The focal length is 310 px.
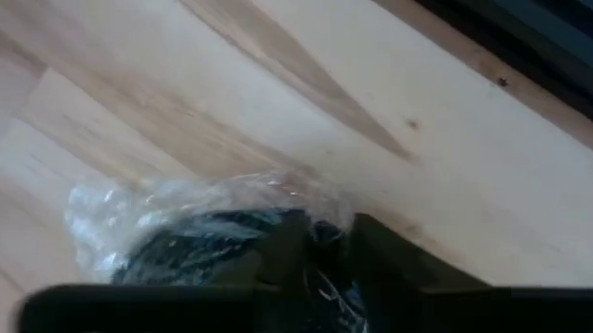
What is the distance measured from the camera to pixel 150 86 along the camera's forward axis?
10.8cm

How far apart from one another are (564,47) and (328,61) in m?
0.072

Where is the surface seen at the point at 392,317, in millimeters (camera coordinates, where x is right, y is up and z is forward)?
(22, -35, 71)

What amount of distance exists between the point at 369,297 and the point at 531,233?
62mm

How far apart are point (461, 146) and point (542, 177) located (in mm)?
29

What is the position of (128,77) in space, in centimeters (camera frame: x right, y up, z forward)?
(-5.9, 3.1, 10.9)

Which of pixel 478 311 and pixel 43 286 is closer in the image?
pixel 478 311

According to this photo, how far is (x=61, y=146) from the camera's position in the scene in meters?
0.110

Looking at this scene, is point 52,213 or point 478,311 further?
point 52,213

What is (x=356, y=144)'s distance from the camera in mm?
105

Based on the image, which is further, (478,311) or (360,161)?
(360,161)

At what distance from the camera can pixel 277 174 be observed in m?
0.106

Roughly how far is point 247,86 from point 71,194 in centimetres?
7.4

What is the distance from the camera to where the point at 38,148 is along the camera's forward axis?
0.364 ft

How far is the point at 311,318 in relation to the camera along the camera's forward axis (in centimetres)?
9.6

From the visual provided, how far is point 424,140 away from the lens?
0.104 m

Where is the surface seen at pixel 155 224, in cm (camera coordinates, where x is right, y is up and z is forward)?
(-4.8, -2.0, 10.5)

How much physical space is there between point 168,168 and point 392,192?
7.8cm

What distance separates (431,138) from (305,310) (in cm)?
7.0

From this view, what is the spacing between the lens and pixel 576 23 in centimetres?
9.2

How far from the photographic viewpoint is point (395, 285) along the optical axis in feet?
0.225
